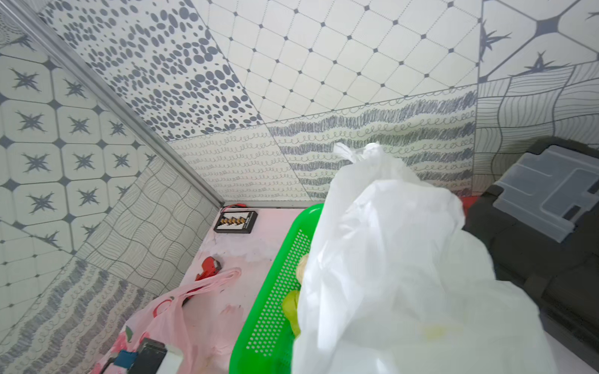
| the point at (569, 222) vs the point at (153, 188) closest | the point at (569, 222) |
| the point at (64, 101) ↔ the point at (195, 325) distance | 582 mm |
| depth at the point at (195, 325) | 655 mm |
